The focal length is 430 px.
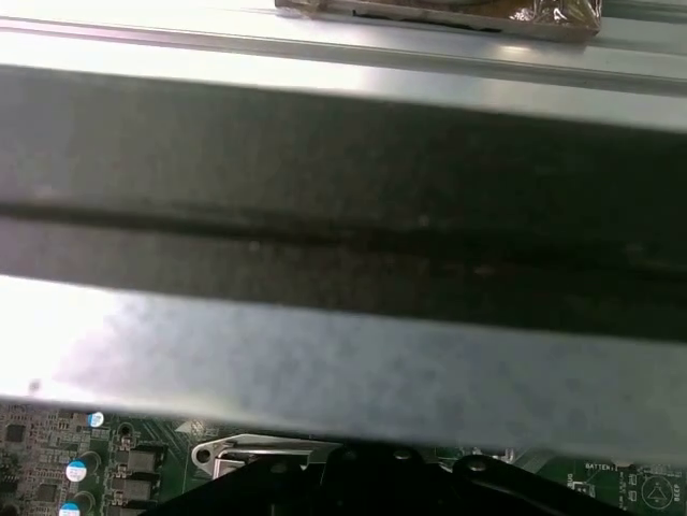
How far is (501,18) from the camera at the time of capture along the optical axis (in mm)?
204

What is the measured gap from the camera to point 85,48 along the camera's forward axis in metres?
0.208

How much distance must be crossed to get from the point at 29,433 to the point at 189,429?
6.3 centimetres

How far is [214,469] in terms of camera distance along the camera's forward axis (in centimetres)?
16.3

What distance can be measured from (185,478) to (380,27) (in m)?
0.222

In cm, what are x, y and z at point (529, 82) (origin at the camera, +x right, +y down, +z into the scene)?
(9.5, -9.1, 21.3)

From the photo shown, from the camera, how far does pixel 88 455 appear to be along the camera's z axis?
16.3cm

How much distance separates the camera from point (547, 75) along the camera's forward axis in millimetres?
213

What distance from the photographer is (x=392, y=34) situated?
211mm

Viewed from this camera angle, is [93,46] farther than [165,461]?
Yes

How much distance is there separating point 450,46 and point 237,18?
10.7 cm

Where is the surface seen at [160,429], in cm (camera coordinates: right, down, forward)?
(-7.1, 6.5, 16.6)

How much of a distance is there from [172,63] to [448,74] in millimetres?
137

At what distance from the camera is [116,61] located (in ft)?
0.685

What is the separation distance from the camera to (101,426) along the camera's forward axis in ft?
0.543

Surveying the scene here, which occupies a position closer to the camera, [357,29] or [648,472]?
[648,472]

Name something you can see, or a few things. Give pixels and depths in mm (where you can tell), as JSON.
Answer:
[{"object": "green circuit board", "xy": [43, 453], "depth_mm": 164}, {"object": "grey case wall", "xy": [344, 356]}]
